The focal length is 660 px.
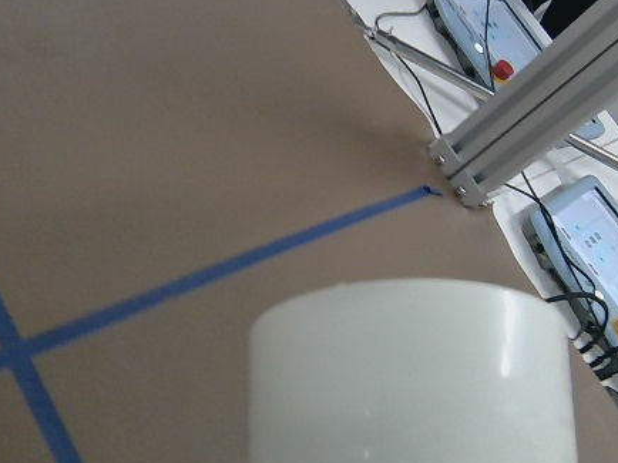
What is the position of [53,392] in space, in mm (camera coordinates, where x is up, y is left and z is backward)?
(-75, 118, -316)

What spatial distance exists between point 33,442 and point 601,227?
74.8cm

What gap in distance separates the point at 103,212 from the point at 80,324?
0.069m

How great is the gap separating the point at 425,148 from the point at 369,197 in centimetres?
10.1

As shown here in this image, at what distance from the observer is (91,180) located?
0.385 m

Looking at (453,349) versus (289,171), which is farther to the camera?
(289,171)

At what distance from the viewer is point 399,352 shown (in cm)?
11.5

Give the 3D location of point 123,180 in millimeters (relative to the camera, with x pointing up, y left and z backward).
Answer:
(30, 109, -397)

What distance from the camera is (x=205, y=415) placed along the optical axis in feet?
1.143

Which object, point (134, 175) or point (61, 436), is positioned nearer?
point (61, 436)

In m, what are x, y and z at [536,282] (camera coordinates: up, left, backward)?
(-0.060, -0.263, -0.750)

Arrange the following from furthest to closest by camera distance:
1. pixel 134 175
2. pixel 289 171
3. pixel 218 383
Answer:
pixel 289 171 → pixel 134 175 → pixel 218 383

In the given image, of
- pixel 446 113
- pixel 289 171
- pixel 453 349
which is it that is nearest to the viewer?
pixel 453 349

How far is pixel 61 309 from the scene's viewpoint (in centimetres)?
33.8

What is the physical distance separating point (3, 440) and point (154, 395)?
0.071 meters

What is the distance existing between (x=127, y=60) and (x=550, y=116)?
0.308 meters

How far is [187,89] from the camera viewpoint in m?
0.463

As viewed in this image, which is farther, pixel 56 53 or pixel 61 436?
pixel 56 53

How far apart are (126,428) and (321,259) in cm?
17.2

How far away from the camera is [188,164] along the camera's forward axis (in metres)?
0.429

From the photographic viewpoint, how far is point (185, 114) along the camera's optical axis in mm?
450

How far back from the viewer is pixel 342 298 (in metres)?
0.123

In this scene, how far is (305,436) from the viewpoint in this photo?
122mm
